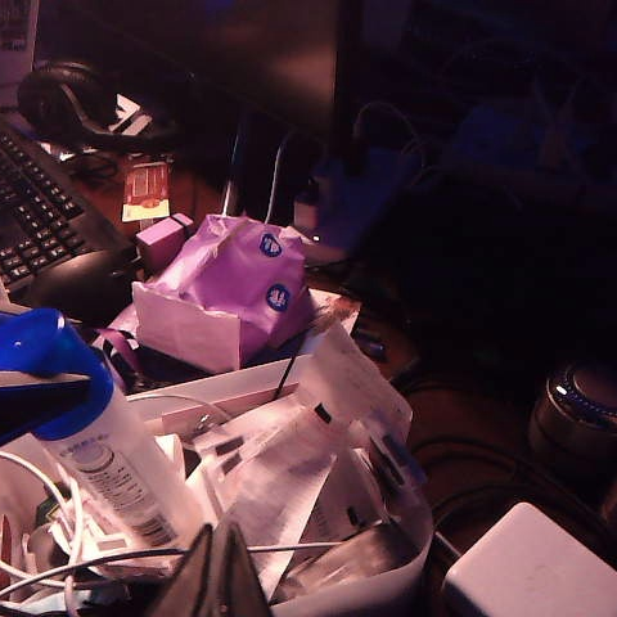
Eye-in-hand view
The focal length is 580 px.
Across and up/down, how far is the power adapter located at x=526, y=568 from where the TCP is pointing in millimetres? 150mm to the right, 222mm down
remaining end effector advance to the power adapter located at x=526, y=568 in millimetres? 149mm
